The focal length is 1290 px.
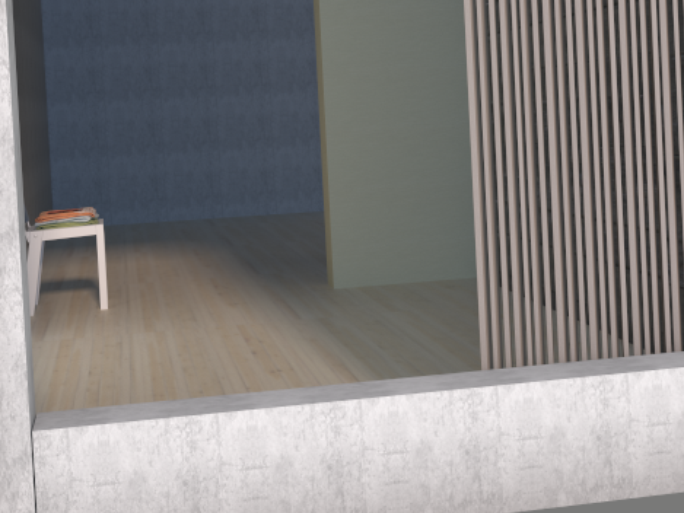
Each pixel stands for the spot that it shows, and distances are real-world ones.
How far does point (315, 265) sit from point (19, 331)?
198 inches

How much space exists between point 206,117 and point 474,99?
347 inches

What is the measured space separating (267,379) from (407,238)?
2.40 m

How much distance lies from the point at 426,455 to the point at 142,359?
7.51ft

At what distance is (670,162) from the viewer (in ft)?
11.0

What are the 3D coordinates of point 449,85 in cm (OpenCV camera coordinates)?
(58, -92, 686)

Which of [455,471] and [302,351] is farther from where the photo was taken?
[302,351]

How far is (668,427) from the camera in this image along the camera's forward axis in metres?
3.22

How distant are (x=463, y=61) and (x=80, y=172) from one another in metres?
5.73

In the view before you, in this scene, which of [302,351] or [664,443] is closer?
[664,443]

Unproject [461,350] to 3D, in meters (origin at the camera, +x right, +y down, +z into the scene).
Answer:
(0.46, 0.36, 4.97)

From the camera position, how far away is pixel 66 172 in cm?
1172

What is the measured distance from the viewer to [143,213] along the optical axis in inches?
467

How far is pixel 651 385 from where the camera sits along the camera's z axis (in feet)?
10.5

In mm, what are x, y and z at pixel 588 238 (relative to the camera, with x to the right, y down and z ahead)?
(642, -47, 3353)

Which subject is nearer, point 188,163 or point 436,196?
point 436,196

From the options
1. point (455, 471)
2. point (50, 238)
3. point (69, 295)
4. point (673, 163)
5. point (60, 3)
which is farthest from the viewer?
point (60, 3)

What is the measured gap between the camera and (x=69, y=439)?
297 cm

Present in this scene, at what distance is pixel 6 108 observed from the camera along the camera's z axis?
2866 millimetres

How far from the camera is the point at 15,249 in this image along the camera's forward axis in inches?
114

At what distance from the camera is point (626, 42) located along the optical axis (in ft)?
10.9

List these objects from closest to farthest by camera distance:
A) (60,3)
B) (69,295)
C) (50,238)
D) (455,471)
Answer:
(455,471), (50,238), (69,295), (60,3)

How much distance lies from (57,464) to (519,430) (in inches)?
42.4
